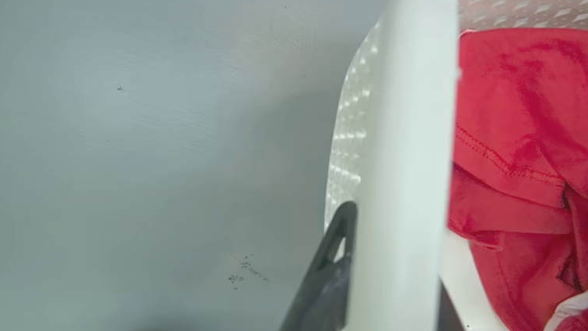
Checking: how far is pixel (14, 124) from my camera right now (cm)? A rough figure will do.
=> It's about 34 centimetres away.
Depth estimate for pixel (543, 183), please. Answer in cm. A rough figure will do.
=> Approximately 18 centimetres.
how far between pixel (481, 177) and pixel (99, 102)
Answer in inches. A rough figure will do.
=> Around 12 inches, point to point.
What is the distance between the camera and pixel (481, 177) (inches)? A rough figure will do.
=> About 7 inches.
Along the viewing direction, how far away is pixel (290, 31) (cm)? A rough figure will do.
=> 34 centimetres.
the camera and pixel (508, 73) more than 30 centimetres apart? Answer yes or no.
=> no
